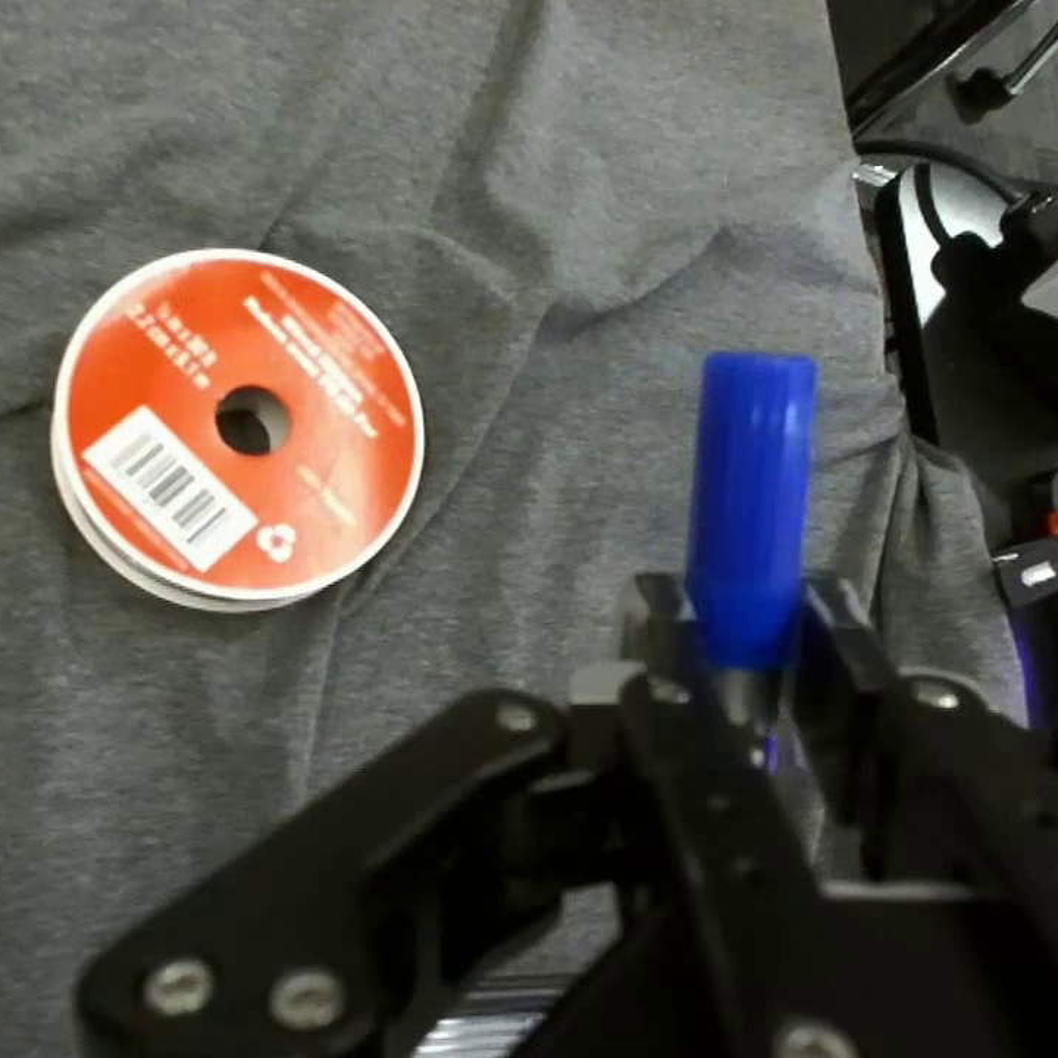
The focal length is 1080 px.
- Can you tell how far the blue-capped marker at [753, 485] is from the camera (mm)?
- 162 mm
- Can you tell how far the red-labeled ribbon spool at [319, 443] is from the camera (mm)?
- 306 mm
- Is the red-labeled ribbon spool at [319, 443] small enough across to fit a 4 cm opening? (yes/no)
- No
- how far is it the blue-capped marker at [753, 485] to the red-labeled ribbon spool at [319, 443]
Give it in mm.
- 175 mm
